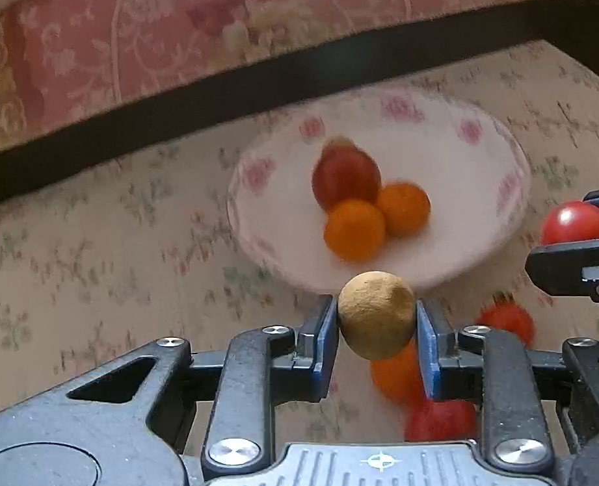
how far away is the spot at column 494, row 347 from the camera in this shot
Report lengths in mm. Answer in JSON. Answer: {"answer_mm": 97}
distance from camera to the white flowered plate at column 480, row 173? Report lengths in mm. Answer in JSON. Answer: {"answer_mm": 291}
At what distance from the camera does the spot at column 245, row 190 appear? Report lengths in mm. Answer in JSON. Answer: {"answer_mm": 307}
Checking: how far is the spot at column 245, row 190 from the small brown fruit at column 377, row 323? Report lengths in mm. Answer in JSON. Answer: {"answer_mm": 183}
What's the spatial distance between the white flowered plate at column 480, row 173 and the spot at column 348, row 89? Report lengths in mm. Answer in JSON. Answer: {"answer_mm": 159}
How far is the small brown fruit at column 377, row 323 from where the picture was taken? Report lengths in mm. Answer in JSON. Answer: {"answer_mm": 142}
